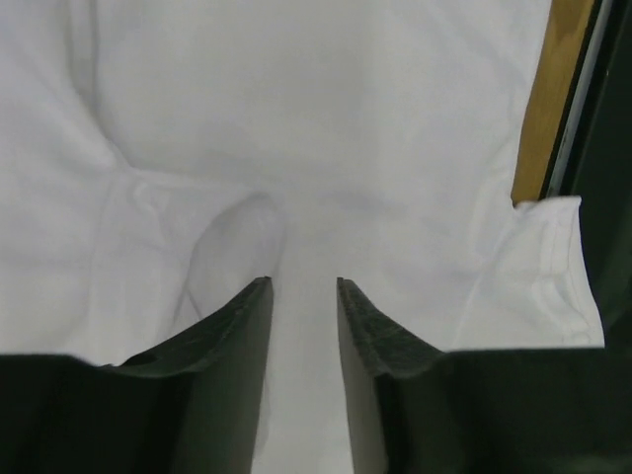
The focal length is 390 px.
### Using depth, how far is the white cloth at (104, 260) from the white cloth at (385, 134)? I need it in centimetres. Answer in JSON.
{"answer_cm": 15.3}

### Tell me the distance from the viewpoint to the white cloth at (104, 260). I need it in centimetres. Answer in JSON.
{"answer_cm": 18.6}

